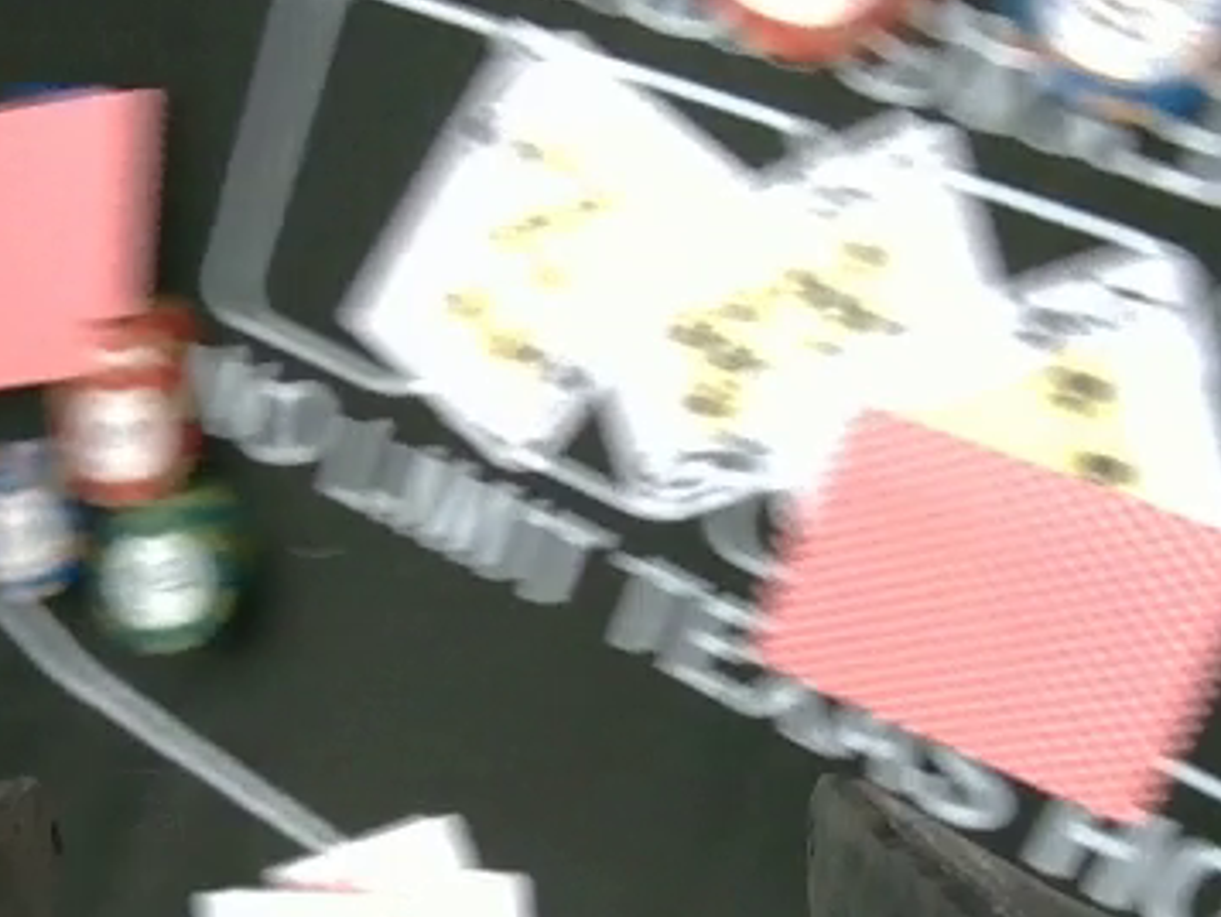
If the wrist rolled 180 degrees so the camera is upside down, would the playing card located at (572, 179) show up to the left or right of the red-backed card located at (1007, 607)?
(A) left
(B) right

(B)

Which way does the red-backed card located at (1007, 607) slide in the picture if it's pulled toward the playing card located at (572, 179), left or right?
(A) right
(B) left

(B)

